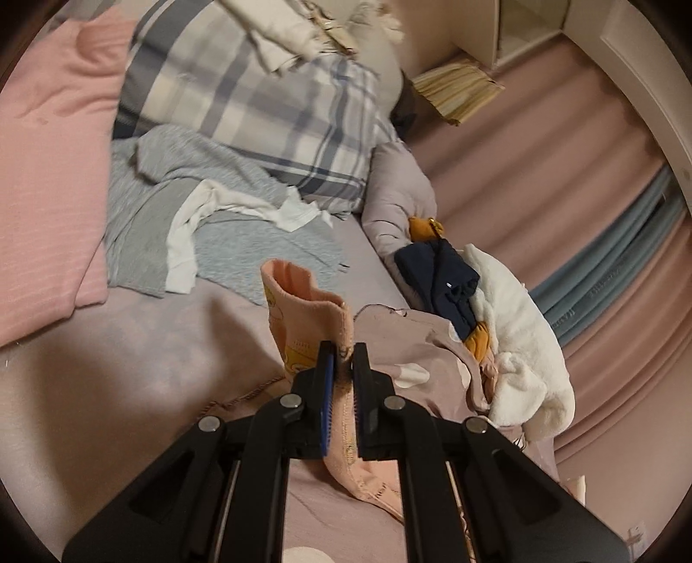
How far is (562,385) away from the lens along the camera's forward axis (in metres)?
0.48

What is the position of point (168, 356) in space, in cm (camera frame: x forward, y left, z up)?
(12.8, 10.6, -4.3)

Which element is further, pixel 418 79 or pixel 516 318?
pixel 418 79

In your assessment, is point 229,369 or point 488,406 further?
point 488,406

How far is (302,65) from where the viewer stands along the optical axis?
24.7 centimetres

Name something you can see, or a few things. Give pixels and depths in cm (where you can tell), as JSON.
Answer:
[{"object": "plaid pillow", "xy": [260, 104], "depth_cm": 22.1}, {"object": "pink pillow", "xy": [48, 173]}]

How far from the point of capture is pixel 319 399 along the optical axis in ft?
0.25

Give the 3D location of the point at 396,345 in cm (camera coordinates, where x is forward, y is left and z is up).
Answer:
(35.1, -6.7, -8.5)

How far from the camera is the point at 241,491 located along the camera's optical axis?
4.0cm

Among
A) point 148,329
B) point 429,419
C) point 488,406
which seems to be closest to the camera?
point 429,419

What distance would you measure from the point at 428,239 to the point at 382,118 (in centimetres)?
35.7

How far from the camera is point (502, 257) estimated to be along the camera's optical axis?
1.16 metres

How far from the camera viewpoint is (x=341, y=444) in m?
0.12

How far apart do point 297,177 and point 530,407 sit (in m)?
0.68

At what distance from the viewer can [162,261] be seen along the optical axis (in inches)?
6.01

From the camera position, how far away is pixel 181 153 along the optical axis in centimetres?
17.3

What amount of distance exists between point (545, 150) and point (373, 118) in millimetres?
1169

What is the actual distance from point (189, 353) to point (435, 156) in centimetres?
139.7
